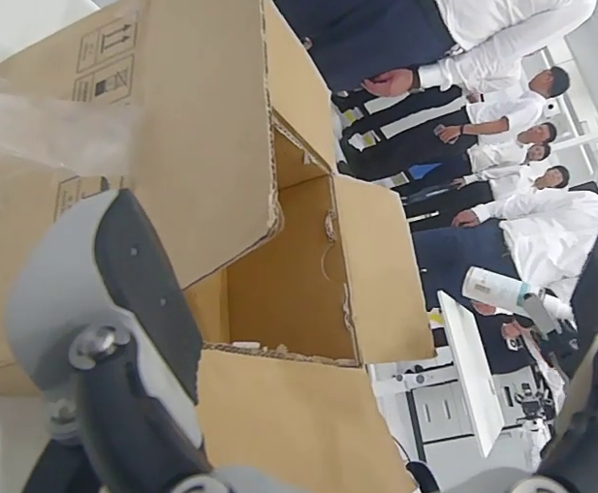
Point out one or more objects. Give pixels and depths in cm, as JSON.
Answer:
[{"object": "box", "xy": [203, 77], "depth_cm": 21.6}]

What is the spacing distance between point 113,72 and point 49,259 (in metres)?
0.24

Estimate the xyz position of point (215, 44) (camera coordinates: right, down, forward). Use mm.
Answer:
(-39, -93, 211)

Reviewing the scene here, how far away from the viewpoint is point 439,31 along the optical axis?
1188 mm

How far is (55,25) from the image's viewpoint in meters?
0.45

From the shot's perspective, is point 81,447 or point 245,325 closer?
point 81,447

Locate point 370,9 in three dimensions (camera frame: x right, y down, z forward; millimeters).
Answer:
(193, -655, 1207)

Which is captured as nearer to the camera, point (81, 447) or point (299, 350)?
point (81, 447)

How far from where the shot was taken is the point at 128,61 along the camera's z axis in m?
0.29

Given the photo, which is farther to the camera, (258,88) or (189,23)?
(189,23)

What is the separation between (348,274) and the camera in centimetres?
51.8

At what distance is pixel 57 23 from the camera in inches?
17.65

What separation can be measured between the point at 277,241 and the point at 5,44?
32.2 centimetres

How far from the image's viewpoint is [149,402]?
7.8 cm

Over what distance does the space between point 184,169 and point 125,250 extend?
116 mm

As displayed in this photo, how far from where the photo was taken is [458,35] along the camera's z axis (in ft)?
3.89

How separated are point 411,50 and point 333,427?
1.17m

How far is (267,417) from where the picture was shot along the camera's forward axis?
291 millimetres
